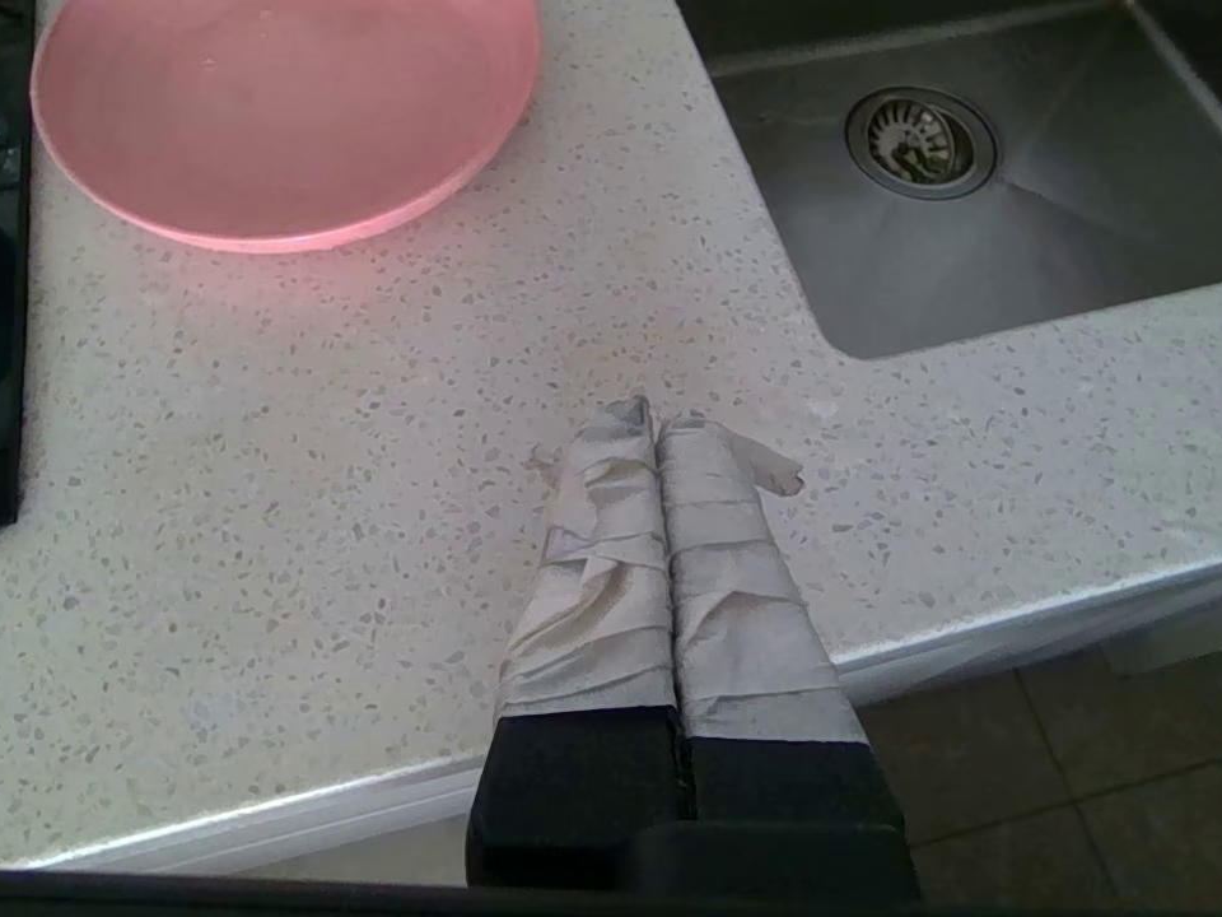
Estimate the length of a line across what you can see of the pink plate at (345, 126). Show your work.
True size ≈ 17.7 cm
Endpoints: (37, 126), (513, 126)
Apparent size = 513 - 37 = 476 px
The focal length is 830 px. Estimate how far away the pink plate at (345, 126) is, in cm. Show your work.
Distance from the camera = focal length × true size / apparent size = 830 × 17.7 / 476 = 30.9 cm
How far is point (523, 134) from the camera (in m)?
0.350
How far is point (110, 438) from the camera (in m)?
0.287
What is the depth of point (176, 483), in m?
0.281
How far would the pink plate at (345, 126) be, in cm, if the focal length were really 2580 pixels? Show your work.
Distance from the camera = focal length × true size / apparent size = 2580 × 17.7 / 476 = 95.9 cm
